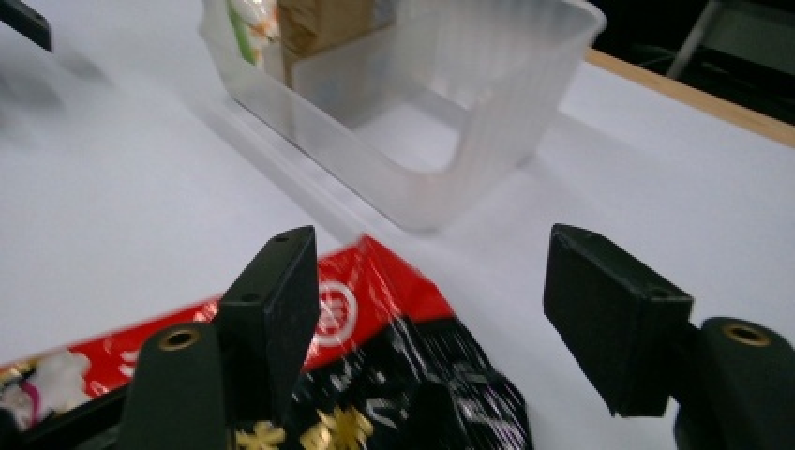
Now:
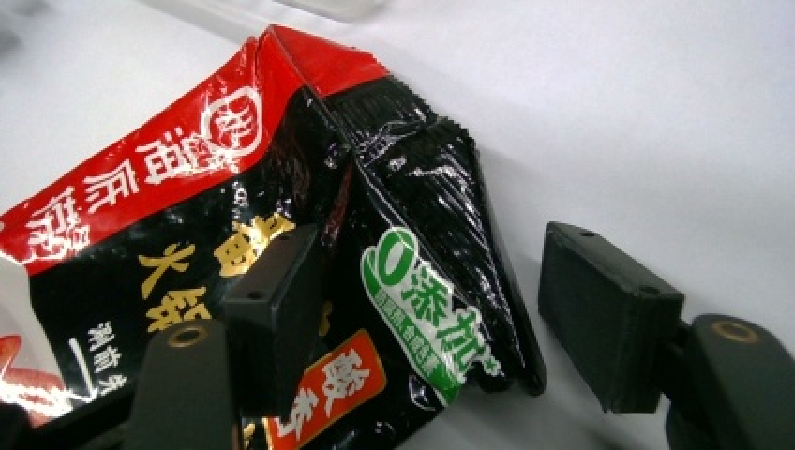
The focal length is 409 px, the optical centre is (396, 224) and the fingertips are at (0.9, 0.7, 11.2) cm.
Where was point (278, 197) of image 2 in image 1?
[359, 397]
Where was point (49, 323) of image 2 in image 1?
out of view
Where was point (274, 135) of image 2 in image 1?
[365, 342]
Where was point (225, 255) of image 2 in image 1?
[311, 446]
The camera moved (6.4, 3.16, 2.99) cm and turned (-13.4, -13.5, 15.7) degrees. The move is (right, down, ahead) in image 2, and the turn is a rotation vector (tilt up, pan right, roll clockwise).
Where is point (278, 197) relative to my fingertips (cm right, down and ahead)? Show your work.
In image 1: (359, 397)
Lens distortion: small
Corrected for the turn = (359, 397) rotated by (13.4, 13.5, -15.7) degrees = (488, 286)
Parallax in x = 488 − 278 = 210 px
Pixels from centre = 488 − 396 = 92 px
Depth = (focal length × move right − pixels from centre × move ahead) / parallax = (409 × 6.4 − 92 × 2.99) / 210 = (2617.6 − 275.08) / 210 = 2342.52 / 210 = 11.2 cm
Right of the camera = (x − centre x) × depth / focal length = (278 − 396) × 11.2 / 409 = -3.2 cm
Down from the camera = (y − centre y) × depth / focal length = (197 − 224) × 11.2 / 409 = -0.7 cm
Offset = (right, down, depth) − fingertips = (-3.2, -0.7, 11.2) − (0.9, 0.7, 11.2) = (-4.1, -1.4, 0.0) cm
If I closed now, would that point be between the fingertips? maybe
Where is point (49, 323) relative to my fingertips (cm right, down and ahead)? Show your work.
In image 1: out of view, so can't triangulate
Depth by eye ≈ 10.7 cm
Right of the camera = (x − centre x) × depth / focal length = (49 − 396) × 10.7 / 409 = -9.1 cm
Down from the camera = (y − centre y) × depth / focal length = (323 − 224) × 10.7 / 409 = 2.6 cm
Offset = (right, down, depth) − fingertips = (-9.1, 2.6, 10.7) − (0.9, 0.7, 11.2) = (-10.0, 1.9, -0.5) cm
If I closed now, would that point be between the fingertips? no
